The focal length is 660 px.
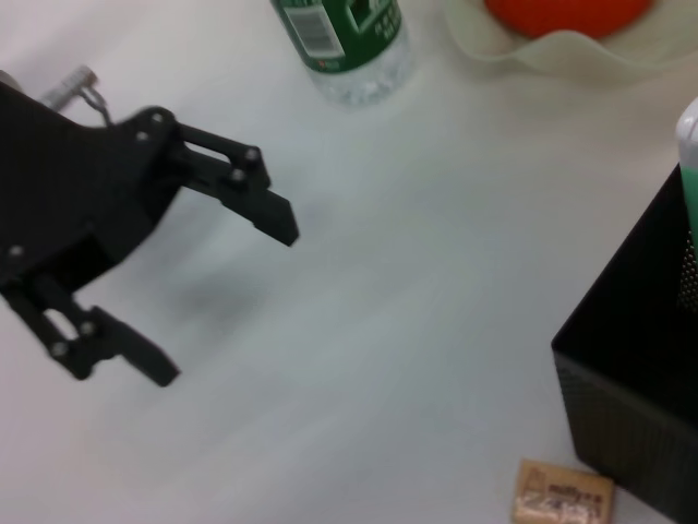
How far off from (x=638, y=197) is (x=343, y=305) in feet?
0.456

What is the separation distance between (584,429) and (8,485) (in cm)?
27.1

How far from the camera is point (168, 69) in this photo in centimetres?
44.4

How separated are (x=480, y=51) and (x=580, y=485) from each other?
0.186 m

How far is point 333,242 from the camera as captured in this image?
0.330 meters

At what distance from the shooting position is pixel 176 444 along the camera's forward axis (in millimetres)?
302

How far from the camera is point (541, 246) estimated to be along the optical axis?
292 mm

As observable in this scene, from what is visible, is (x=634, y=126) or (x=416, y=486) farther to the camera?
(x=634, y=126)

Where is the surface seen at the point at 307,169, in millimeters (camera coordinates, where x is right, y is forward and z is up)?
(-27, 360, 51)

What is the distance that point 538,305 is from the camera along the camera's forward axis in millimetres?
280

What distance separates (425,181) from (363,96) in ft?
0.222

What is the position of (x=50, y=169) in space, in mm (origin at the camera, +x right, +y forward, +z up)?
(-100, 218, 31)

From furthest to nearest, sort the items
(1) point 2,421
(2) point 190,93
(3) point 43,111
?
(2) point 190,93 > (1) point 2,421 > (3) point 43,111

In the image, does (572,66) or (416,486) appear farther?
(572,66)

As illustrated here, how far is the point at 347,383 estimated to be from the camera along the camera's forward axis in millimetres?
290

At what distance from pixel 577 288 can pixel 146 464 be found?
0.674 ft

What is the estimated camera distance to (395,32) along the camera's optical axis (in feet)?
1.118

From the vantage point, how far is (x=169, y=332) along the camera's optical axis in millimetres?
335

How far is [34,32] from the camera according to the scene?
0.523m

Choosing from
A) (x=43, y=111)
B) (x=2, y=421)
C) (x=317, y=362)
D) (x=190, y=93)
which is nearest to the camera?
(x=43, y=111)

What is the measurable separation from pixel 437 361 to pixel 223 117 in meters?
0.212

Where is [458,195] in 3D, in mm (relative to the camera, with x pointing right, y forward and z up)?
(49, 319, 33)

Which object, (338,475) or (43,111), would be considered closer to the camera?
(43,111)
